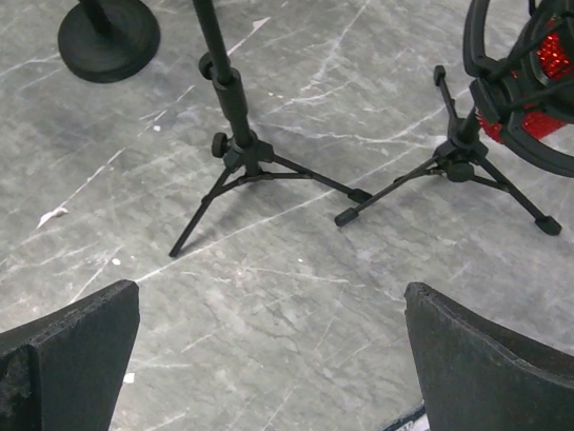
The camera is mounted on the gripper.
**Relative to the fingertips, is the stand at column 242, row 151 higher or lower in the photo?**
Higher.

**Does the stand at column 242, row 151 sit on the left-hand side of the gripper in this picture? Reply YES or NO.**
YES.

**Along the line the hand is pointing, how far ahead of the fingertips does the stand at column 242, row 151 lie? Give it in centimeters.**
21.2

